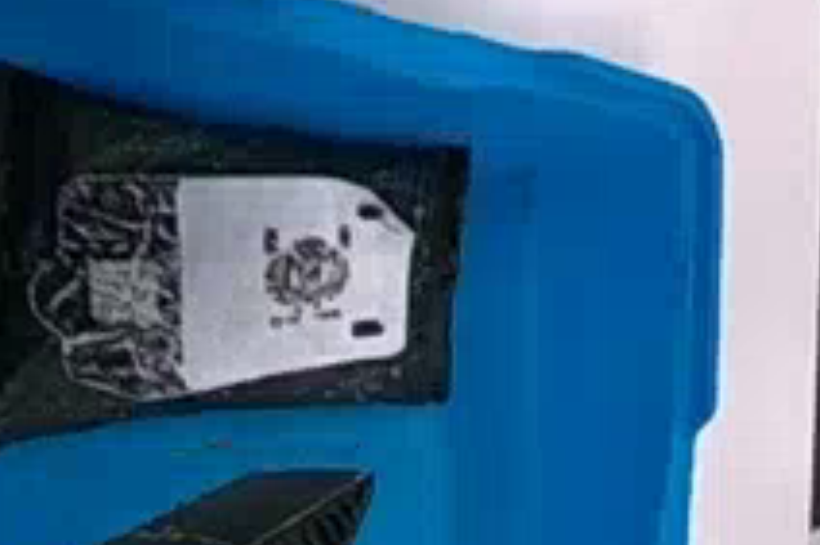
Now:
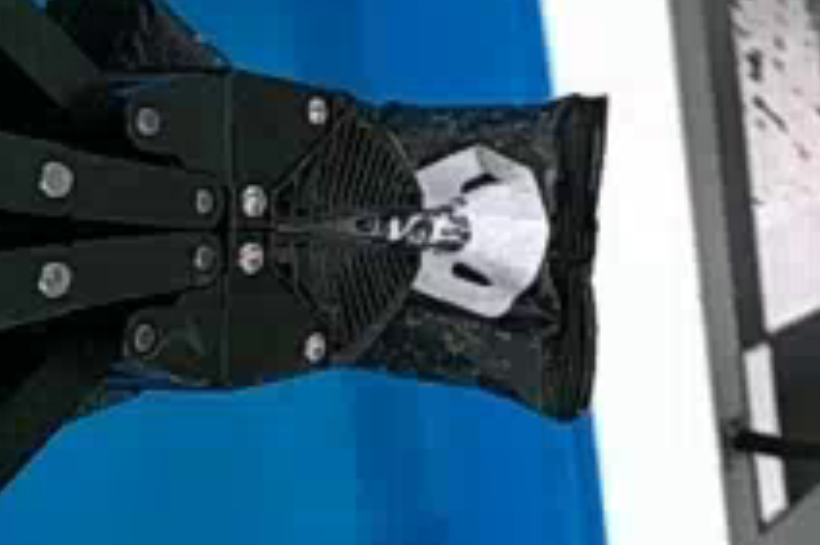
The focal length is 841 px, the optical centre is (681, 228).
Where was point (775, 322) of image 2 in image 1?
out of view
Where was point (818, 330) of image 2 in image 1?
out of view
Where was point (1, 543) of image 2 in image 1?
out of view
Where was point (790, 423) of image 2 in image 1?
out of view
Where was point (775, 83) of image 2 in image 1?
out of view
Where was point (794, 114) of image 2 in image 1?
out of view
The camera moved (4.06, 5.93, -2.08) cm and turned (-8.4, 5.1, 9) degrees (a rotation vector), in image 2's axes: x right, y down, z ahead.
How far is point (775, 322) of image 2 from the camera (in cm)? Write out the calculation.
In image 1: out of view, so can't triangulate
Depth ≈ 202.2 cm
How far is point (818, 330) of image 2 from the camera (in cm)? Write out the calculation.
In image 1: out of view, so can't triangulate
Depth ≈ 219.5 cm
